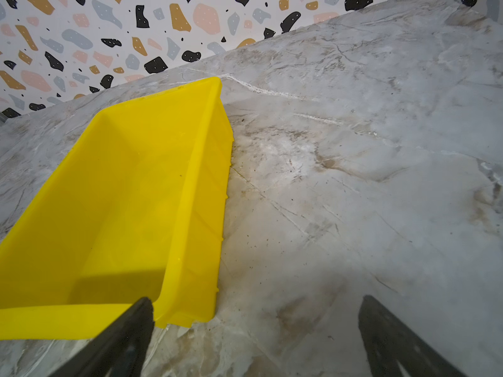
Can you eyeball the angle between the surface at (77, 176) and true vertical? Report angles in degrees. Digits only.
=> 4
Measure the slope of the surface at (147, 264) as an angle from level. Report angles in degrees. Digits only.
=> 3
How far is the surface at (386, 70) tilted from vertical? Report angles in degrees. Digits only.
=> 90
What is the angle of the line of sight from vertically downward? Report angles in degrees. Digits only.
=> 40
